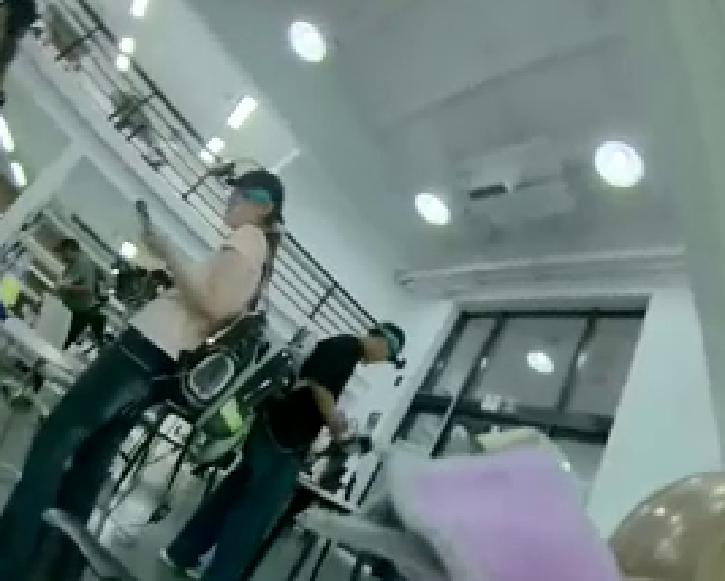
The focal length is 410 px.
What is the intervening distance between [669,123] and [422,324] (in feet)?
20.37

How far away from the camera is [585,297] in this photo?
5.15m

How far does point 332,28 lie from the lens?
586.8cm

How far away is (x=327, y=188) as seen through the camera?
290.57 inches

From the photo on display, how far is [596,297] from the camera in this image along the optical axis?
500.3 cm

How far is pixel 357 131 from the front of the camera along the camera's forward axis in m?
7.15

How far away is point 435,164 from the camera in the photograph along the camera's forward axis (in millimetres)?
6625

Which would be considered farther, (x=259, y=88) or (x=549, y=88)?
(x=259, y=88)

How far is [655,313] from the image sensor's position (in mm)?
4073

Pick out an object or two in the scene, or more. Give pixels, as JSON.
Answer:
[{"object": "purple cloth", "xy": [509, 560]}]

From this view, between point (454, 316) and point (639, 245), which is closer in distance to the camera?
point (639, 245)

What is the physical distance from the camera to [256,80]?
642.6cm

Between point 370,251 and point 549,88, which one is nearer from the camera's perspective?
point 549,88

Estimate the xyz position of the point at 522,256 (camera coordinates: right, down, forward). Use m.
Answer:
(2.581, -0.637, 6.535)

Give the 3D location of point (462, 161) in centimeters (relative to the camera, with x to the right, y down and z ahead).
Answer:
(142.9, -201.9, 626.8)

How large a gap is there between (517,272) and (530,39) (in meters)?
3.32

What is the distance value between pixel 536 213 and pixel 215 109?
18.578 ft

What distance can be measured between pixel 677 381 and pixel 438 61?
5.04 meters
